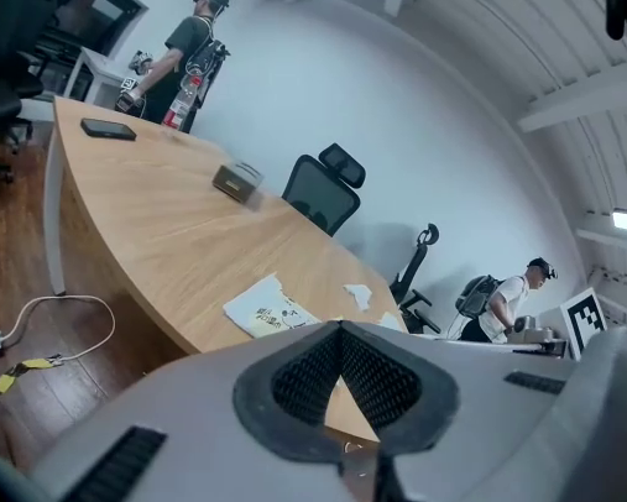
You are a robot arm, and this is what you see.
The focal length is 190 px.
Where along the depth axis is the pack located at 265,307, counting from the camera? 259 mm
Work out whether the spot at pixel 330,233 or the spot at pixel 430,271 is the more distant one. The spot at pixel 430,271
Checking: how far is the pack located at 265,307 from the spot at pixel 254,282? 74 mm
If you measured straight from the spot at pixel 484,98 to the spot at pixel 314,131 with a ruler, what would you get? 1742 mm
Could you check which is nearer to the camera, the spot at pixel 484,98 or the spot at pixel 181,286? The spot at pixel 181,286
